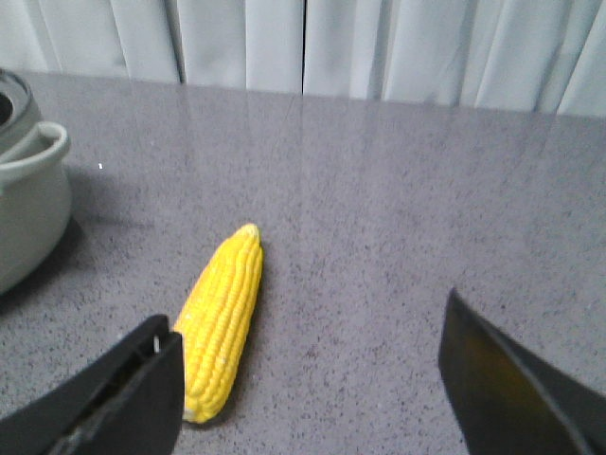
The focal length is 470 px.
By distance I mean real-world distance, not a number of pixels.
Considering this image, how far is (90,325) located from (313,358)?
0.176 m

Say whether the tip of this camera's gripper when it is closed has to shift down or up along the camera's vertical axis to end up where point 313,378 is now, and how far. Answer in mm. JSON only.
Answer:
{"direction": "down", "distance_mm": 84}

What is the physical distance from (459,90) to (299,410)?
0.567 meters

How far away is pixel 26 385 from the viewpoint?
0.324m

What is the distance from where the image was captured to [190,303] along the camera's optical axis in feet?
1.086

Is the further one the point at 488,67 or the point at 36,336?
the point at 488,67

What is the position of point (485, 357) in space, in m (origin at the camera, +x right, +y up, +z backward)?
(0.036, -0.027, -0.091)

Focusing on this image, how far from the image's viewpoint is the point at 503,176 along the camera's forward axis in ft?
1.833

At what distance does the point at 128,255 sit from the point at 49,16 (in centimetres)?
50.3

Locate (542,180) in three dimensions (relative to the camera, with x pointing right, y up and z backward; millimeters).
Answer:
(286, 43, -555)

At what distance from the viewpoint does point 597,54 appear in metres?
0.651

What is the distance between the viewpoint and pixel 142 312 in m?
0.379

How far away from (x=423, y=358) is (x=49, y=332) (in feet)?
0.936

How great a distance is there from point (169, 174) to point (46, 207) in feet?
0.568

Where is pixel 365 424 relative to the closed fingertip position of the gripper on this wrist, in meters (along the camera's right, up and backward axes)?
(0.040, -0.105, -0.193)

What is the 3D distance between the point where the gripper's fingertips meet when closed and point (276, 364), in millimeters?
240

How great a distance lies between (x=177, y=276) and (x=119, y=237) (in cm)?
8.2

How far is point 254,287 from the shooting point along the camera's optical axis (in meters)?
0.363

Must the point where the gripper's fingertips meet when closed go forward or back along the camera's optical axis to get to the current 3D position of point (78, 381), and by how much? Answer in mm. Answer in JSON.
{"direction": "back", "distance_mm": 33}

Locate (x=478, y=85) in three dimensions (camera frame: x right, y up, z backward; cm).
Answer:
(26.9, 19.7, -70.7)

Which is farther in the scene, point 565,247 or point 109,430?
point 565,247

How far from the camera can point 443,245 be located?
1.493 ft

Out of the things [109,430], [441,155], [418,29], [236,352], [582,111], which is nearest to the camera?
[109,430]

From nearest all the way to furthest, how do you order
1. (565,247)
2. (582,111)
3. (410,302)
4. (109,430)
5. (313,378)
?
(109,430) → (313,378) → (410,302) → (565,247) → (582,111)

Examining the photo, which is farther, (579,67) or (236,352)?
(579,67)

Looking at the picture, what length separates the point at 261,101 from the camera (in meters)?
0.714

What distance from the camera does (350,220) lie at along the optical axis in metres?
0.483
